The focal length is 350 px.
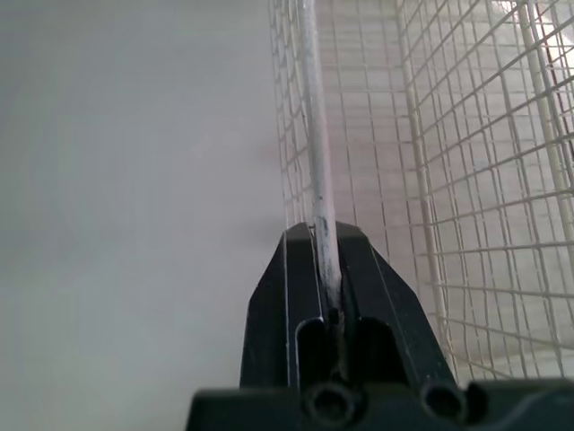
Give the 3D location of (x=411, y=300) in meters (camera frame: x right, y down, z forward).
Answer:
(0.023, 0.016, 0.064)

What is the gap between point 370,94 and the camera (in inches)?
8.29

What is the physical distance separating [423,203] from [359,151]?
47mm

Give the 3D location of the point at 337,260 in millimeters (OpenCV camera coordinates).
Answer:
(11, 9, 70)

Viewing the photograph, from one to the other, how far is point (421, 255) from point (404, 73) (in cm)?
11.3

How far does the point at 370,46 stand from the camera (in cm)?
21.8

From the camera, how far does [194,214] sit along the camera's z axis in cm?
18.2

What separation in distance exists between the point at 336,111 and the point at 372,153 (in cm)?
3.2

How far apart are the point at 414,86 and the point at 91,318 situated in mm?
220

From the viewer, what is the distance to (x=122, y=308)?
0.554ft

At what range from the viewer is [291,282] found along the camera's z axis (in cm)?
6.6

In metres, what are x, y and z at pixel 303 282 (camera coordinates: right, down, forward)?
(0.003, 0.013, 0.066)

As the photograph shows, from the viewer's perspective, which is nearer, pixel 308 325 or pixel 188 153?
pixel 308 325

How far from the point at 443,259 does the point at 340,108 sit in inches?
4.06

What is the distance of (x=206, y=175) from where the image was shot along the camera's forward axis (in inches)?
7.38

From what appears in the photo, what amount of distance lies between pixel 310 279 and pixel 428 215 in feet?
0.491

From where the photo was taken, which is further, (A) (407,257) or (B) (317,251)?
(A) (407,257)

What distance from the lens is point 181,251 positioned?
0.177 m

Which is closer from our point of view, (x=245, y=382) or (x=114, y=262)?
(x=245, y=382)

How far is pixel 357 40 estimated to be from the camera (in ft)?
0.713

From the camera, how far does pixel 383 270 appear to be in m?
0.068
